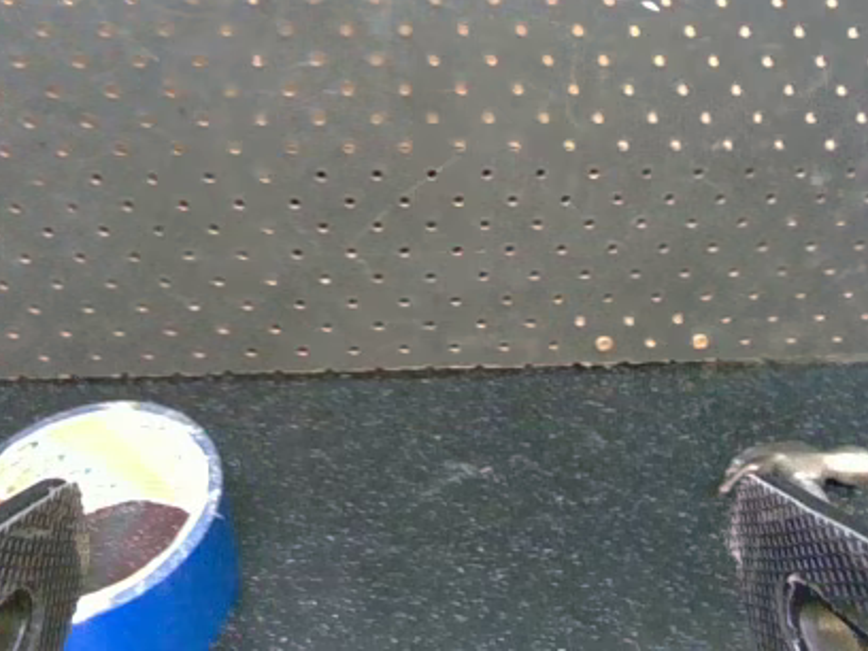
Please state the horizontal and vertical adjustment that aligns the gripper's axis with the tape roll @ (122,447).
4.4 inches to the left, 4.4 inches down
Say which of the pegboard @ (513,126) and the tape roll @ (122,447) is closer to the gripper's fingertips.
the tape roll
